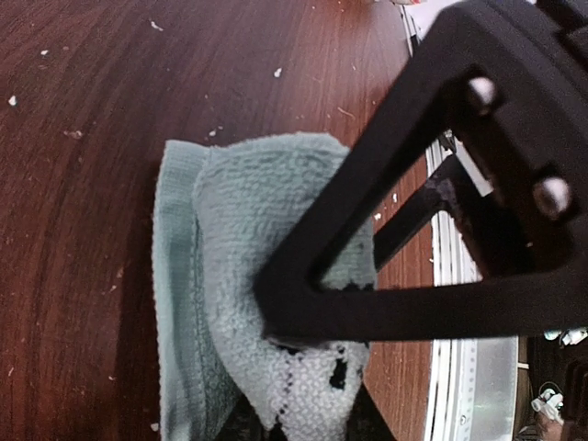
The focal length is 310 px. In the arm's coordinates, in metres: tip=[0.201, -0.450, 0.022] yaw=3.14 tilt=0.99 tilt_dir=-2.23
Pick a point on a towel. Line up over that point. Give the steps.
Towel: pixel (230, 201)
Going straight down, the gripper lands at: (269, 381)
Error right in the picture: about -0.039 m
Error up in the picture: about 0.051 m
Picture right, in the arm's axes = (cos(yaw), sin(yaw)) = (cos(3.14), sin(3.14)) = (-1.000, 0.002)
Picture up, in the arm's axes = (-sin(yaw), cos(yaw)) = (-0.002, -1.000)
Move = error right * picture right + error up * picture up = -0.039 * (-1.000, 0.002) + 0.051 * (-0.002, -1.000) = (0.039, -0.051) m
New position = tip + move = (0.201, -0.450) + (0.039, -0.051) = (0.240, -0.501) m
Length of the move = sqrt(0.039^2 + (-0.051)^2) = 0.064 m
Lined up already (within 0.02 m)? 0.064 >= 0.02, so no
